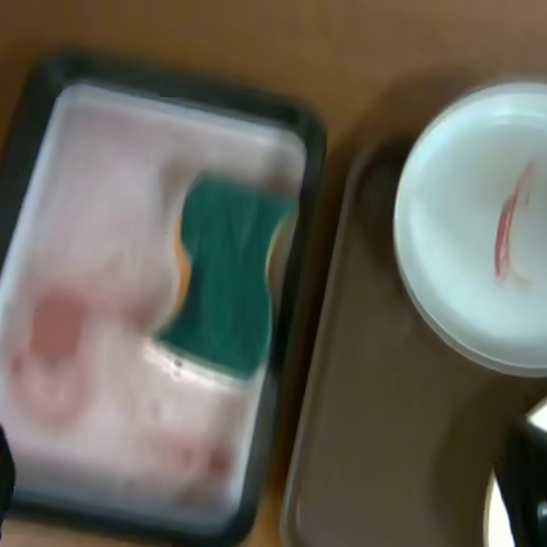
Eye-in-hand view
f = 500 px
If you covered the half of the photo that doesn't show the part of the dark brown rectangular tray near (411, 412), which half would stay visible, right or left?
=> right
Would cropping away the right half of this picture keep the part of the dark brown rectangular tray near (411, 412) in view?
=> no
